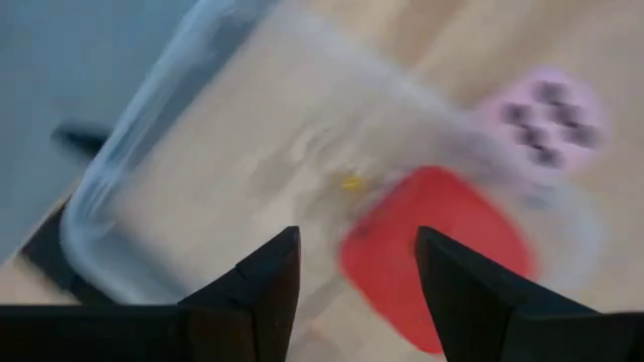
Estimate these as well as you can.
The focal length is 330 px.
<question>How wide must the gripper open to fit around the pink die?</question>
<answer>Best guess: 9.6 cm.</answer>
